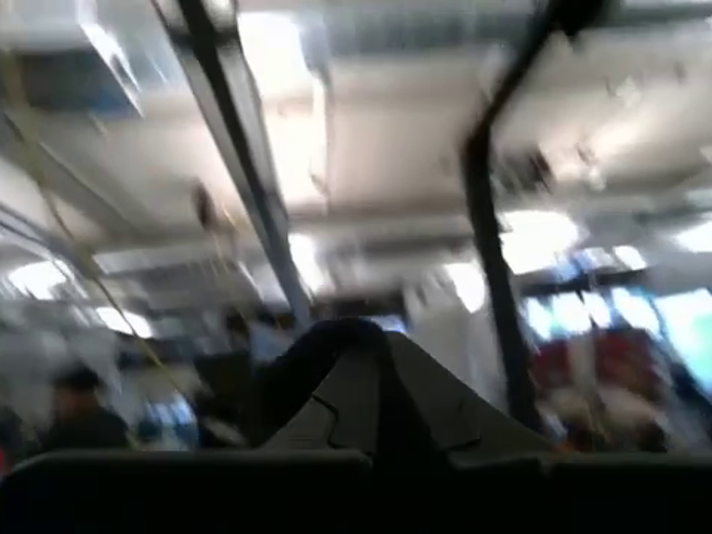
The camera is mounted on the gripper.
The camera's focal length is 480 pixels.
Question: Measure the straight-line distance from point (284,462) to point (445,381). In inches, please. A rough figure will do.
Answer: Approx. 2 in.

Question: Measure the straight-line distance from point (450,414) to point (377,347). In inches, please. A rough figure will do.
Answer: Approx. 1 in.

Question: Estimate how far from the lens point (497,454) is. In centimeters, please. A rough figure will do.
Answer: Approx. 6 cm.

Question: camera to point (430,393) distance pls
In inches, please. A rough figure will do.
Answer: Approx. 3 in.

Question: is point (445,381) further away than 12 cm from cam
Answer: No.

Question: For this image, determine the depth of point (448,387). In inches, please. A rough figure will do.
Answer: Approx. 3 in.

